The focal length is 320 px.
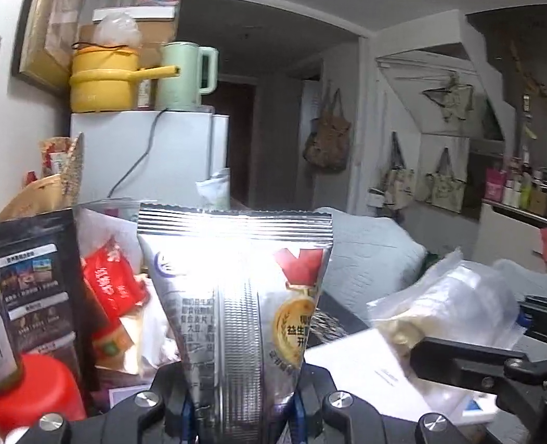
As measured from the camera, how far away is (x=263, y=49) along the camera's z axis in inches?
104.40

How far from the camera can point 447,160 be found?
237.5 centimetres

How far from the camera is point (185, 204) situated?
1.02 m

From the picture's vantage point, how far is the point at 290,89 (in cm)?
333.5

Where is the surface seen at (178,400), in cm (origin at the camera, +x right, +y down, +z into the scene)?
(-2.5, 4.8, 7.4)

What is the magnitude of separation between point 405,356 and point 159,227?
114 mm

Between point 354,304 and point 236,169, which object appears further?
point 236,169

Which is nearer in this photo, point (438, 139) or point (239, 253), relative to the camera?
point (239, 253)

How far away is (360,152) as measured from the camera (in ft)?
6.73

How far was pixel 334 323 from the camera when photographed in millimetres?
662

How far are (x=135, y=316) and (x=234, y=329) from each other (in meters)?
0.41

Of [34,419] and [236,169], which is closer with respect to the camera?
[34,419]

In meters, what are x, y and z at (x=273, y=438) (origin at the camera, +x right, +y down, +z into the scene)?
(0.001, 0.063, 0.078)

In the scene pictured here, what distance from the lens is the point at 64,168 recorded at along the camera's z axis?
0.46 metres

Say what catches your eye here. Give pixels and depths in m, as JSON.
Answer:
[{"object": "foil pouch", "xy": [241, 347], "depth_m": 0.079}]

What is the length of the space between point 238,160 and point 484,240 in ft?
10.05

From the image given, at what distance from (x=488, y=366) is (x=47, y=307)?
36.6 cm

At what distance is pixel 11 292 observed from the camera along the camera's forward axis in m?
0.23
